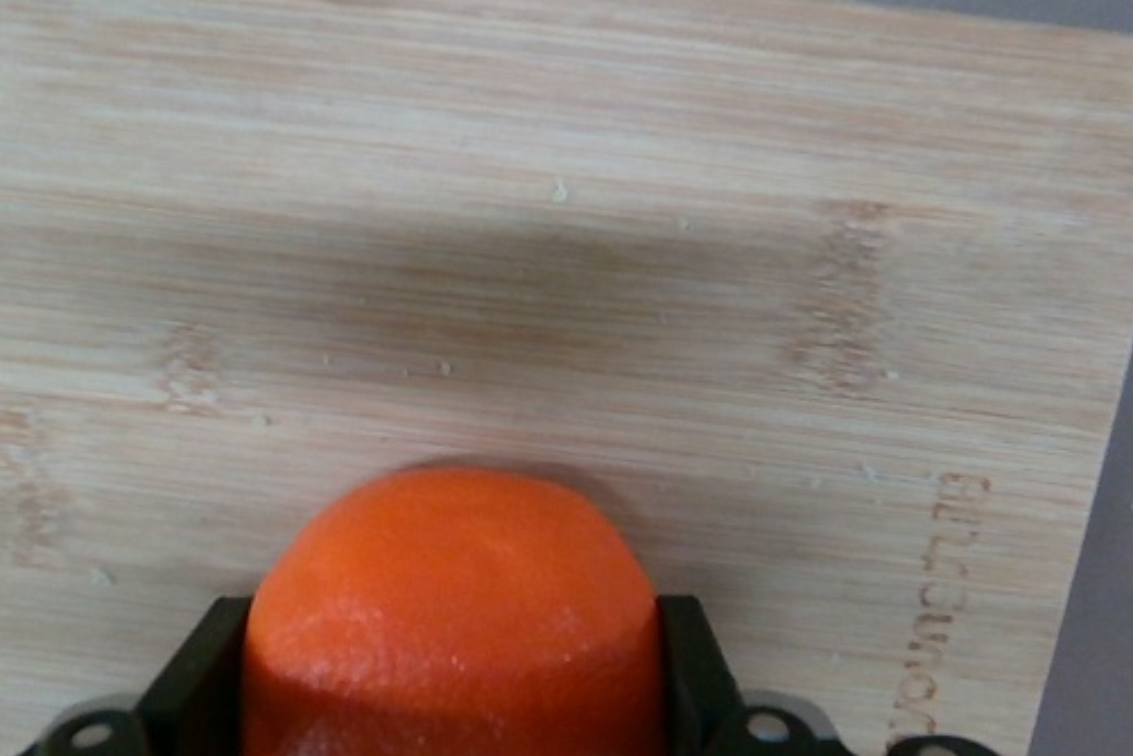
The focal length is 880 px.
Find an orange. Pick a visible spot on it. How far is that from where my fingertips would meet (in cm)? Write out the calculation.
Where the fingertips would meet: at (456, 631), depth ~ 16.4 cm
Orange: at (451, 653), depth ~ 12.2 cm
Forward = object depth - fingertip depth = 12.2 - 16.4 = -4.2 cm
Right of the fingertips ~ 0.2 cm
Down from the fingertips ~ -1.3 cm
Total distance = sqrt(forward**2 + right**2 + down**2) = sqrt((-4.2)**2 + 0.2**2 + (-1.3)**2) = 4.4 cm
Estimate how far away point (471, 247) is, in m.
0.162
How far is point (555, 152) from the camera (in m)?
0.158
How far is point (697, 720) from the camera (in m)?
0.118
